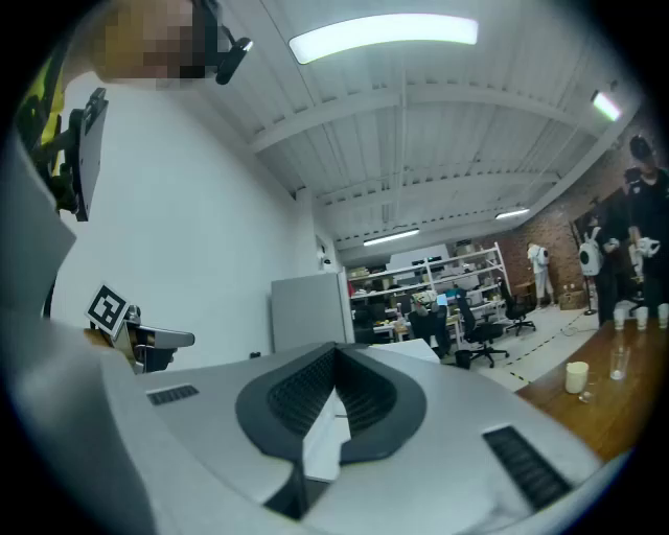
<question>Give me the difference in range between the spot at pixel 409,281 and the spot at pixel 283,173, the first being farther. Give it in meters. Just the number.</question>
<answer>2.74</answer>
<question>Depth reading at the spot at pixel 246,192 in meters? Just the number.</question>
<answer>1.13</answer>
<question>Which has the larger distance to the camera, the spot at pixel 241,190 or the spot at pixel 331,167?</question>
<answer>spot at pixel 331,167</answer>
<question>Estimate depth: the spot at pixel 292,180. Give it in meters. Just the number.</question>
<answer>1.92</answer>
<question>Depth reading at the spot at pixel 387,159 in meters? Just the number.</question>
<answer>1.74</answer>
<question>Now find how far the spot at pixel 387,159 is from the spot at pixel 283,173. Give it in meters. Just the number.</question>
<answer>1.33</answer>
